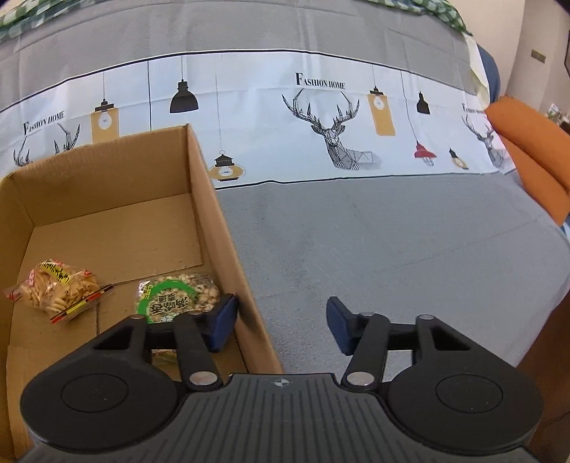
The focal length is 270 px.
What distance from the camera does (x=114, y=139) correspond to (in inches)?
10.01

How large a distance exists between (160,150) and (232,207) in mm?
137

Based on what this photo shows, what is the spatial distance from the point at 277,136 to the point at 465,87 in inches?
29.80

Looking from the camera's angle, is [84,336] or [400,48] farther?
[400,48]

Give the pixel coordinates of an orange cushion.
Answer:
(534, 149)

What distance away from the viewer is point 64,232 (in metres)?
0.278

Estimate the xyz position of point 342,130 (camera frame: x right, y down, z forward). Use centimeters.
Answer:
(13.1, -23.7, 53.8)

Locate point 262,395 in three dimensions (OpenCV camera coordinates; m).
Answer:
(-0.005, 0.035, 0.052)

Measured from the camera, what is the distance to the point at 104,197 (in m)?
0.299

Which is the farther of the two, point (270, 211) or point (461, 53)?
point (461, 53)

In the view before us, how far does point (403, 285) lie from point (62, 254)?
0.433 m

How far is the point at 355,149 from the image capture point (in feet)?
1.760

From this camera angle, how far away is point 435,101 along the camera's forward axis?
618 mm

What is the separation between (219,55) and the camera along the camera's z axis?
1.406 ft

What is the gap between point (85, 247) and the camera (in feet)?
0.870

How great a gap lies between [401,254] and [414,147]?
38.2 cm

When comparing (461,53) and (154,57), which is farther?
(461,53)

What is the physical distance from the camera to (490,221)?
0.432m
